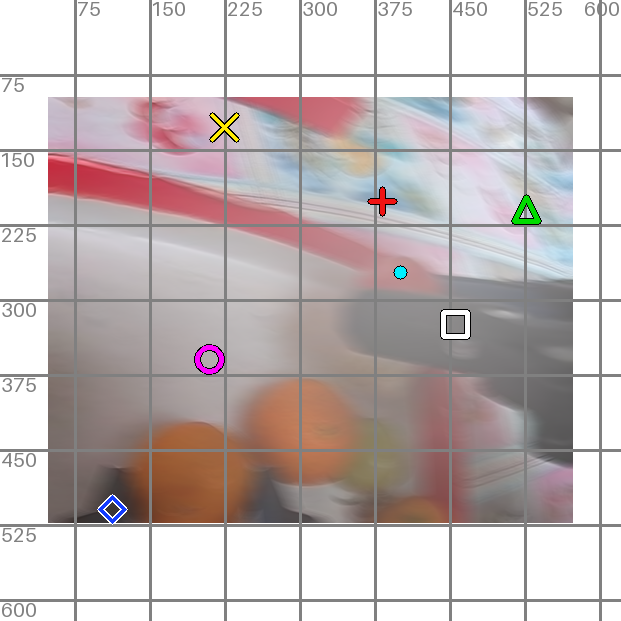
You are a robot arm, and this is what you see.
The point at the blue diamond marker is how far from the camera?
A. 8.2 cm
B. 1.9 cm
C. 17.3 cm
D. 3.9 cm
A
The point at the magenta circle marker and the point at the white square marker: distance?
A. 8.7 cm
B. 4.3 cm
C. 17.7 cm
A
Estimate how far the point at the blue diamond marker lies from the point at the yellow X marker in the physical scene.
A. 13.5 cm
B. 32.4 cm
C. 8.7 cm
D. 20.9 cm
D
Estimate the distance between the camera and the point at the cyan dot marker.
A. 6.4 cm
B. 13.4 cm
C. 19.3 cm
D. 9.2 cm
B
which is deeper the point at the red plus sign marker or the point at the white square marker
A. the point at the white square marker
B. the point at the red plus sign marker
B
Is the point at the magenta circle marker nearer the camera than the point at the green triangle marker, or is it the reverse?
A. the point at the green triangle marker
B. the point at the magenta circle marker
B
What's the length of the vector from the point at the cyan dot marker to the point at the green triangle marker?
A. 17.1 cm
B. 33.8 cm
B
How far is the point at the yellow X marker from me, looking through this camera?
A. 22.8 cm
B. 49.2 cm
A
